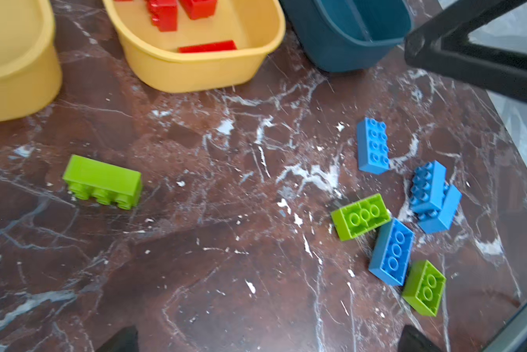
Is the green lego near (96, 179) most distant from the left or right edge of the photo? Right.
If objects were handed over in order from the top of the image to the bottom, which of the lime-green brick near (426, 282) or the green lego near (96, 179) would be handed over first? The green lego.
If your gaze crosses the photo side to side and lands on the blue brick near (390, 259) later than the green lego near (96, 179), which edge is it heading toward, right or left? Right.
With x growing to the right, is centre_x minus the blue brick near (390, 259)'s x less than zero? Yes.
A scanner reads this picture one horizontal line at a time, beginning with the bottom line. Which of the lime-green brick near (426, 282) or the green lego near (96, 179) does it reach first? The lime-green brick.
